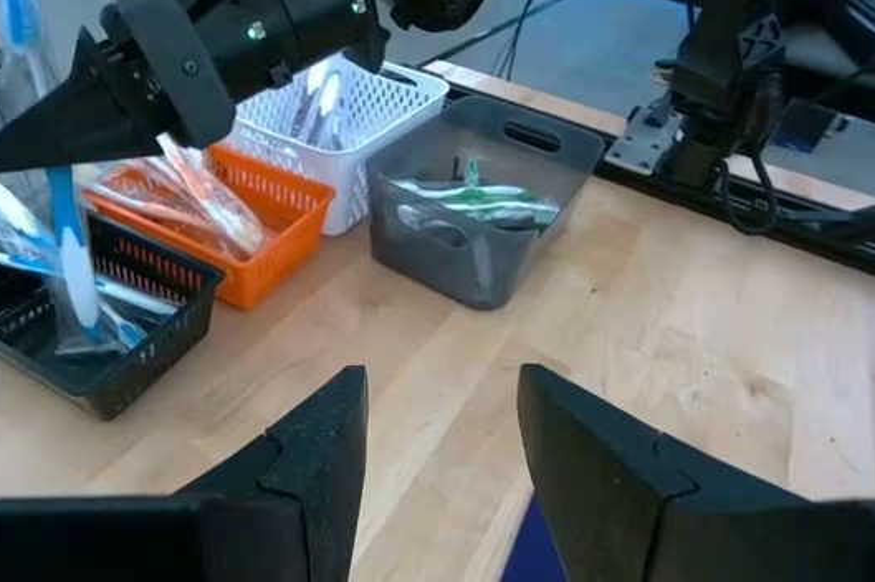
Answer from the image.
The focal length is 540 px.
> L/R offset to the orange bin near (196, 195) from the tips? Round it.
15 cm to the left
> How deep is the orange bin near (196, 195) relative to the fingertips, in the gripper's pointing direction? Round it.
30 cm
